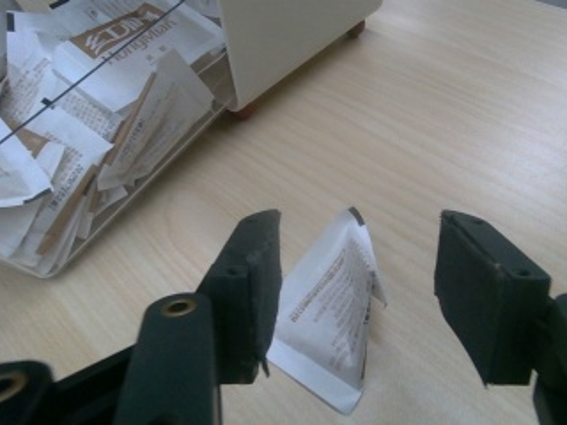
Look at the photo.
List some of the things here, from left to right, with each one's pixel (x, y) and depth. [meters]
1. white paper packet: [59, 213], 0.155 m
2. white paper packet: [61, 254], 0.161 m
3. white paper packet: [98, 202], 0.166 m
4. white paper packet: [112, 62], 0.170 m
5. white paper packet: [151, 108], 0.165 m
6. white paper packet: [192, 100], 0.182 m
7. white paper packet: [321, 332], 0.142 m

